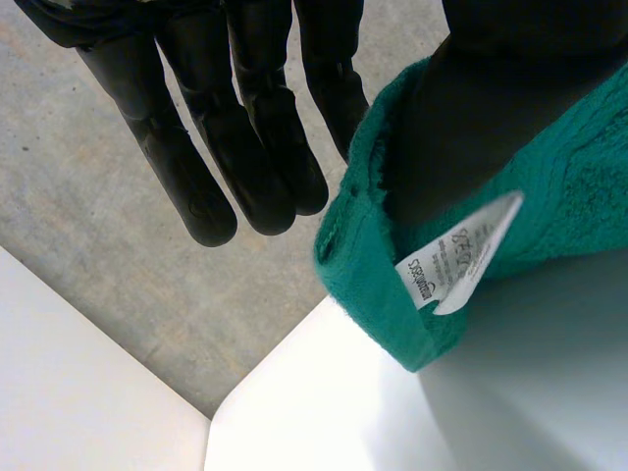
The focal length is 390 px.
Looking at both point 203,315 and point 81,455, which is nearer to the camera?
point 81,455

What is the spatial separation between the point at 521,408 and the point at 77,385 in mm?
473

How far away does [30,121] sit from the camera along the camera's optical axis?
0.54 m

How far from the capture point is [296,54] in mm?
592

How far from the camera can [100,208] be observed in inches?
22.41

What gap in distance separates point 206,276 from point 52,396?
25.1 cm

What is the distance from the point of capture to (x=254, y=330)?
24.88 inches

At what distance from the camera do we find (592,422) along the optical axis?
18.8cm

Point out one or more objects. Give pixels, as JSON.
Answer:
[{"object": "label", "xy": [456, 259]}]

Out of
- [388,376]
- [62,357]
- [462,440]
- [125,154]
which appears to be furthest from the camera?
[125,154]

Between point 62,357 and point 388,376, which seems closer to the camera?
point 388,376

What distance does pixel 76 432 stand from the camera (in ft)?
1.33

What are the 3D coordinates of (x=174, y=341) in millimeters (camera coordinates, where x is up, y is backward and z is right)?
(-164, -611, -224)

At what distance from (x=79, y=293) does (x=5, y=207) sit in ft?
0.52

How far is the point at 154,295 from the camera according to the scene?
598 millimetres

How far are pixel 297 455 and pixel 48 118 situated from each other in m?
0.55

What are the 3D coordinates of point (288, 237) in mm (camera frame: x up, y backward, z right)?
(1, -625, -42)

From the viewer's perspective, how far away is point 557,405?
0.21 meters
